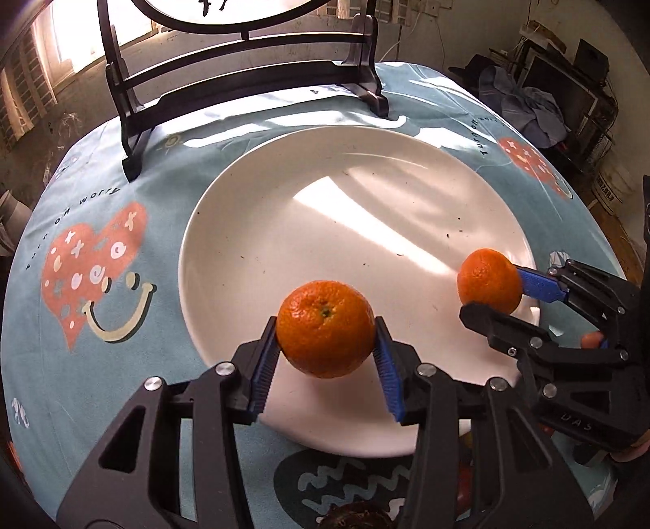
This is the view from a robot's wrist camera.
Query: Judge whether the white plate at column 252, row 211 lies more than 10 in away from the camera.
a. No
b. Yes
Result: a
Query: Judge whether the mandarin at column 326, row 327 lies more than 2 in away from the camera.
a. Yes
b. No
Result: a
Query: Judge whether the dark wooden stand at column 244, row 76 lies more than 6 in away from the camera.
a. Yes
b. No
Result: a
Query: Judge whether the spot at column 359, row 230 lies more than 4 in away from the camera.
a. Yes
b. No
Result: a
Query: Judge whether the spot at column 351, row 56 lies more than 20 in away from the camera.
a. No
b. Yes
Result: a
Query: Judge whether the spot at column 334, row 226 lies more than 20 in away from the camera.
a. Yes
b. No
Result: b
